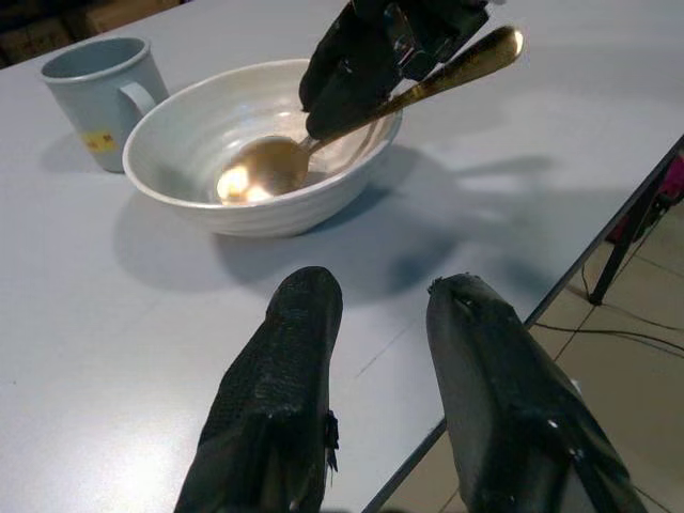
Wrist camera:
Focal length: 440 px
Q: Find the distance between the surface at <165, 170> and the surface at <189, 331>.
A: 10.0 centimeters
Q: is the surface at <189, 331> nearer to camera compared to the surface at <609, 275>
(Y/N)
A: Y
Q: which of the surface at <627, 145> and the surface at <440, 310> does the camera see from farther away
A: the surface at <627, 145>
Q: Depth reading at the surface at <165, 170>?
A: 26.1 centimeters
